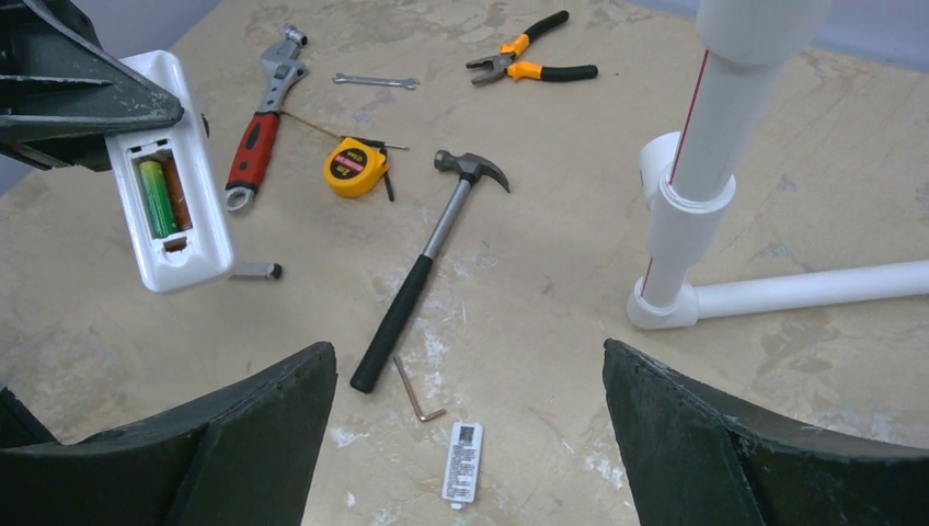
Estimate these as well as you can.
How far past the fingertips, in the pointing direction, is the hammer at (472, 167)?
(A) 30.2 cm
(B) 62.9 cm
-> (A) 30.2 cm
